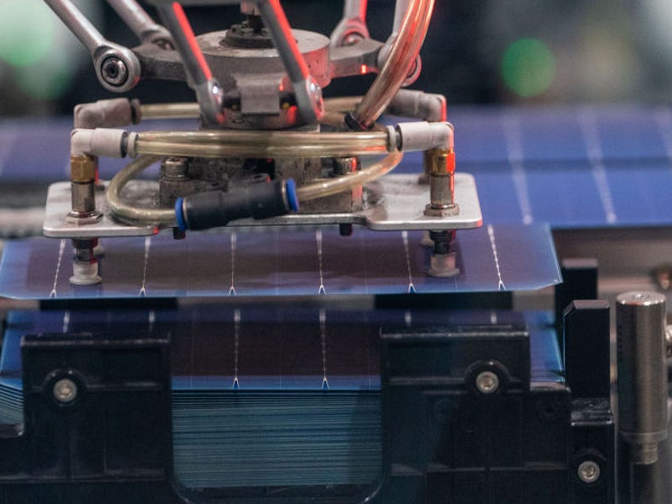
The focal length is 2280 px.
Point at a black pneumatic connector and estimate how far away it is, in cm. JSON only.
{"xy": [236, 204], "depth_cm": 60.7}
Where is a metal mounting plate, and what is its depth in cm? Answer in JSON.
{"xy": [376, 210], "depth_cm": 63.9}
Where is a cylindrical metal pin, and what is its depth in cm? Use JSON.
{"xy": [642, 373], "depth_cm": 63.4}
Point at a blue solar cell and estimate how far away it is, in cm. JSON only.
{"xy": [282, 266], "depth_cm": 65.7}
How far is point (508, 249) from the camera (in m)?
0.666
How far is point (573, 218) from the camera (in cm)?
76.1
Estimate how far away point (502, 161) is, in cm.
82.9
